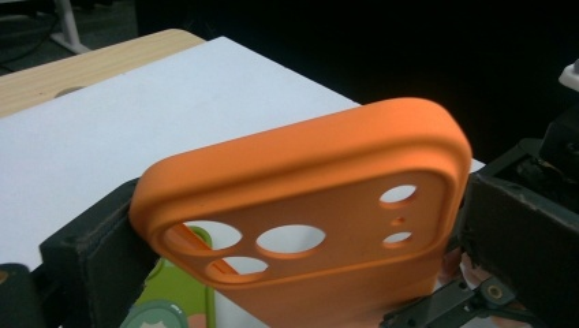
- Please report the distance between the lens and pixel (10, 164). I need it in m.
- About 0.243 metres from the camera.
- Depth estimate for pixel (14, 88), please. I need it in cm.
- Somewhere near 33.4 centimetres.
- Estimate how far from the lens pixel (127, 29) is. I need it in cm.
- It's roughly 182.5 centimetres from the lens.
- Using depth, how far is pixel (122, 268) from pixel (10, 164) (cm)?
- About 26.5 centimetres, straight-line.
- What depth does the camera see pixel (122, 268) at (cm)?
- 6.4 centimetres.
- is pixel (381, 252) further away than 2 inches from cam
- Yes
